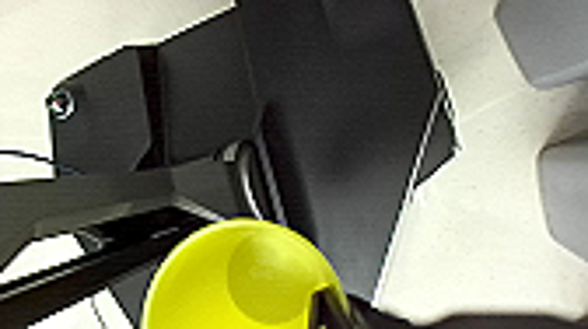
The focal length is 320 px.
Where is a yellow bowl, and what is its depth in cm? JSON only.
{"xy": [239, 278], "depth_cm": 18.5}
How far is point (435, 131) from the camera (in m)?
0.386
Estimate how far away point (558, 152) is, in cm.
54.4
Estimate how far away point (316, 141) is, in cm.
41.7
